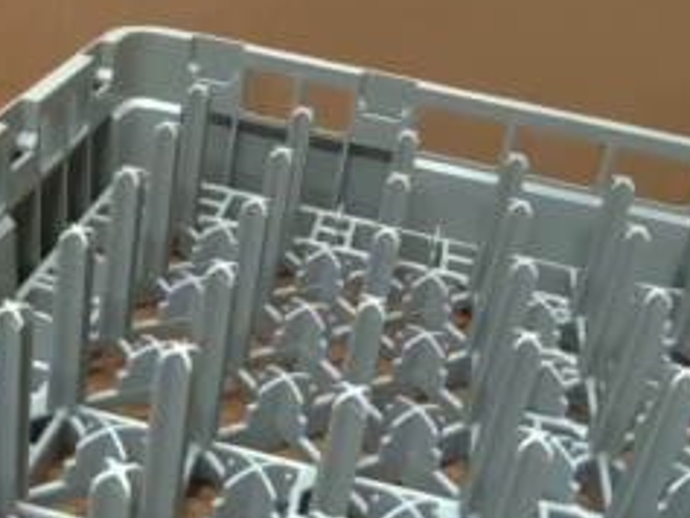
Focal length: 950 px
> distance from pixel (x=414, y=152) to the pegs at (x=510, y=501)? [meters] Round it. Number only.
0.25
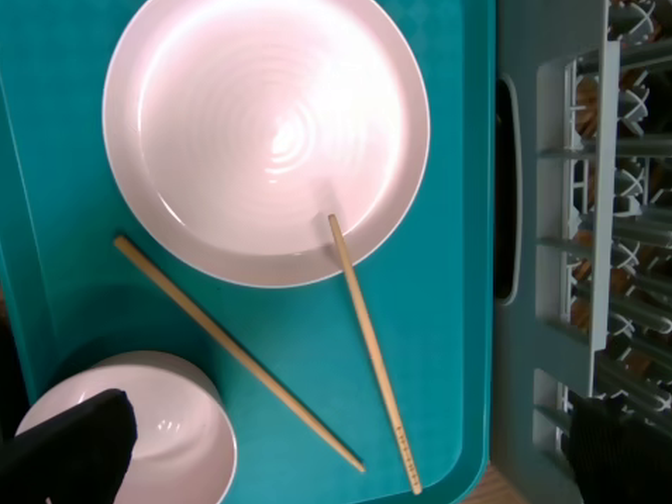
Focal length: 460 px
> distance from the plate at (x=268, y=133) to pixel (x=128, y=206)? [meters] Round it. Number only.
0.09
